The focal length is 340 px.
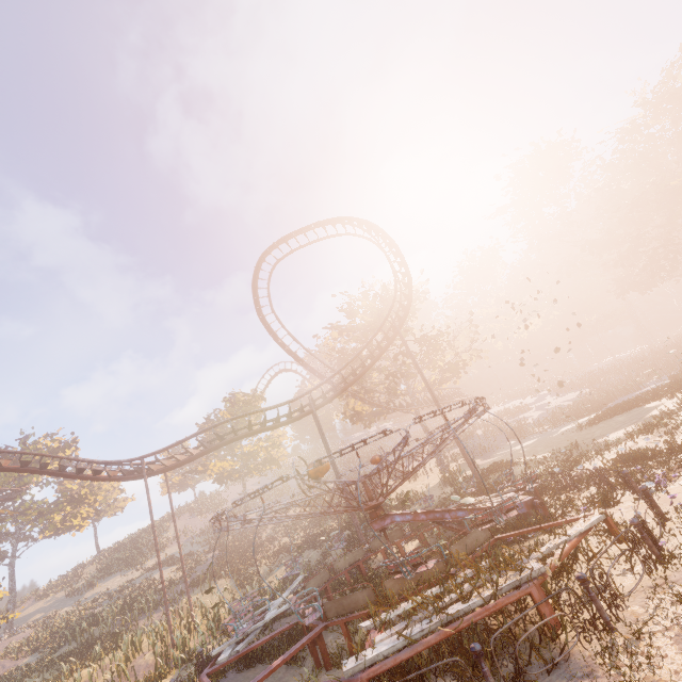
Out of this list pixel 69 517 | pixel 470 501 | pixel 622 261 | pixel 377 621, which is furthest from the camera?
pixel 622 261

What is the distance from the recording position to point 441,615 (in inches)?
230

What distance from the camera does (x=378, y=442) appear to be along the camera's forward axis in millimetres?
67562

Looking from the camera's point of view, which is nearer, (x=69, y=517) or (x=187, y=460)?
(x=187, y=460)

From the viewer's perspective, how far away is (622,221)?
48219 mm

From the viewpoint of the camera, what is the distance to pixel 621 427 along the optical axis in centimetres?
1859

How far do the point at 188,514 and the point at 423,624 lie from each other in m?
65.9

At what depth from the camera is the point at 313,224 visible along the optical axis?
28.7 m

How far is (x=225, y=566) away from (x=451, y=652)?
2977cm

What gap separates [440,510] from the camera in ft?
37.0

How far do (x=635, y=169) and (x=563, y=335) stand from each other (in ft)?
88.6

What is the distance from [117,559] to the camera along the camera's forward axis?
47406 mm

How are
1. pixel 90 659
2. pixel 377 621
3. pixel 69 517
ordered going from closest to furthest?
1. pixel 377 621
2. pixel 90 659
3. pixel 69 517

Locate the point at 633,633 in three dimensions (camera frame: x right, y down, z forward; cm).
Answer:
(396, 396, 462)

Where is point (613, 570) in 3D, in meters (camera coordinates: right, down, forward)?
(5.10, 4.30, 6.38)

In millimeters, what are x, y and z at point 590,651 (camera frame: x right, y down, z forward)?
(3452, 4291, 4711)

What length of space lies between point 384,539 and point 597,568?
29.4ft

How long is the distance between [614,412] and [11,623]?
191ft

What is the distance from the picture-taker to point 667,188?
4559 centimetres

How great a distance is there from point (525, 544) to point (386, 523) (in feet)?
13.3

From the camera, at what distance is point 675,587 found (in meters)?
5.14

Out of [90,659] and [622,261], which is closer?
[90,659]

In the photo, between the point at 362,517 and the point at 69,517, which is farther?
the point at 69,517
